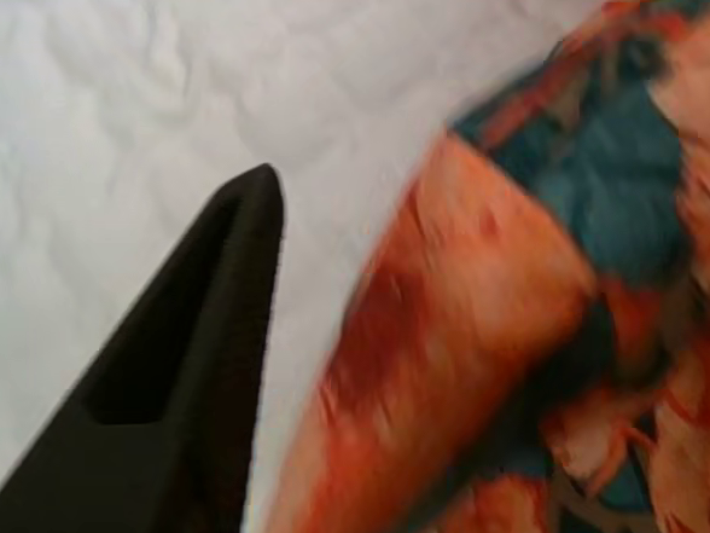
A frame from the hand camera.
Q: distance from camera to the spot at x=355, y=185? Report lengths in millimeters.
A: 412 millimeters
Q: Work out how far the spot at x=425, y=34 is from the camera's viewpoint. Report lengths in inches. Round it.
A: 17 inches
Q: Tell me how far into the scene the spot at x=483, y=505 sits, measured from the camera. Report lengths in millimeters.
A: 396 millimeters
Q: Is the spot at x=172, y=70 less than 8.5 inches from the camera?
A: No
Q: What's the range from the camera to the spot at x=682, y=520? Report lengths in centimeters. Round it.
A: 37 centimeters
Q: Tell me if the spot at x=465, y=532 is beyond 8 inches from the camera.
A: Yes
